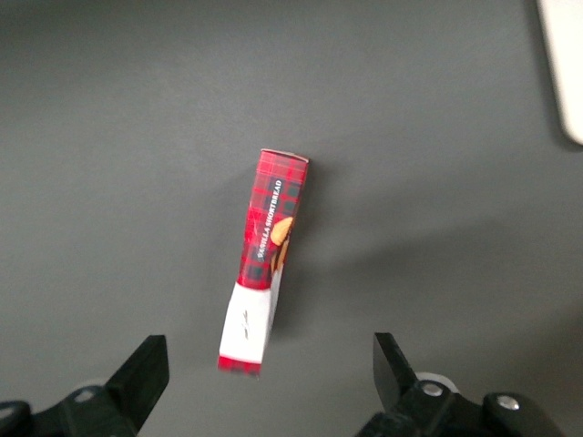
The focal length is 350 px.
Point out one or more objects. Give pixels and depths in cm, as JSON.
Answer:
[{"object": "box", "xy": [270, 250], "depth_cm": 30.7}]

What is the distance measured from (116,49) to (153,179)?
0.460 ft

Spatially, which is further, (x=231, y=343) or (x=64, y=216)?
(x=64, y=216)

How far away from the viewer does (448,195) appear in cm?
39.1

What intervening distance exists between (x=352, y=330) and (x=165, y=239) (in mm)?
246

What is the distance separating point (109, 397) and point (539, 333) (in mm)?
477

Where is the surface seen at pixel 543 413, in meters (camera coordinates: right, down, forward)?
(0.066, 0.050, 0.093)

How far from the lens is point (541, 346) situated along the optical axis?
0.42m

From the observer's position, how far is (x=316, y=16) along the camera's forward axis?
36.1 cm

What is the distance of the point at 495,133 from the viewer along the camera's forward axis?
37.8 centimetres

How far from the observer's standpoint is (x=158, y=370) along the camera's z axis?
0.455 ft

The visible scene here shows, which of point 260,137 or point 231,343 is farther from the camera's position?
point 260,137

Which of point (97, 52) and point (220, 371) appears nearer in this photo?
point (97, 52)

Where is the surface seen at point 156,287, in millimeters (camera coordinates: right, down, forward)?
(-164, 76, 418)

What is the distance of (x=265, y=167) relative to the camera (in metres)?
0.30

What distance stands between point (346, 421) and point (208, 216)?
0.31 m

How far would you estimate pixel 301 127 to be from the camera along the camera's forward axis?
38.1cm

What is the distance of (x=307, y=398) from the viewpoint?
44.2 cm
